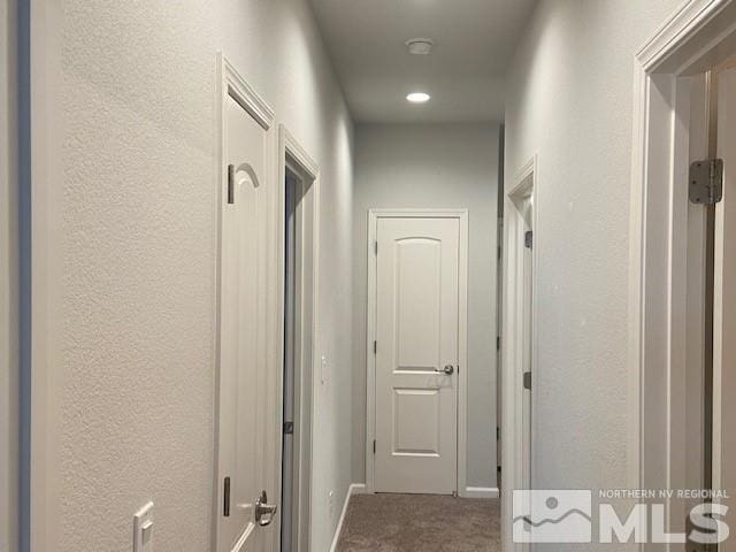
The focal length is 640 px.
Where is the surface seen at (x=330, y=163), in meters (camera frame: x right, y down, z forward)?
(-0.20, -0.61, 3.51)

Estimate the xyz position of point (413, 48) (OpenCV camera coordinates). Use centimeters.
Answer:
(23, -114, 321)

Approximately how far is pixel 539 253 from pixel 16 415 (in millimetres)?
2193

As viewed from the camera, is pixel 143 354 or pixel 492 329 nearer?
pixel 143 354

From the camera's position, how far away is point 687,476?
1.37 metres

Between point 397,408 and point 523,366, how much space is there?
1.85m

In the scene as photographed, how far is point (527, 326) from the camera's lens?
3.23 meters

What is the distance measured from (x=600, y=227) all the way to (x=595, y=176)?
0.16 metres

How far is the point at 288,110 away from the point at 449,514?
128 inches

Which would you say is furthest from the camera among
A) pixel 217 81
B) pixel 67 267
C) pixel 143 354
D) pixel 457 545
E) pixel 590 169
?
pixel 457 545

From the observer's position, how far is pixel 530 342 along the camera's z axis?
317cm

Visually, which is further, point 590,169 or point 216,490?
point 590,169

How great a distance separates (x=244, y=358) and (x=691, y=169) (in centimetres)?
117

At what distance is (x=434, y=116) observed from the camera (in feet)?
15.2

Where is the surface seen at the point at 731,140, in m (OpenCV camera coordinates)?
(0.75, -0.28, 1.32)

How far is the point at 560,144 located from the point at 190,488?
1.64 meters

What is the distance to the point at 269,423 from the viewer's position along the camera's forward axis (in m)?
2.06

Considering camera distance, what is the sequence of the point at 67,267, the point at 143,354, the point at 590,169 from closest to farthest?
1. the point at 67,267
2. the point at 143,354
3. the point at 590,169

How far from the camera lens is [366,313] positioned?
4910 mm

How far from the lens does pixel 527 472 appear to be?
3.08 m

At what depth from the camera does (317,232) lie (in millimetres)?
2961

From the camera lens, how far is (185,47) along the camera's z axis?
1.25 m
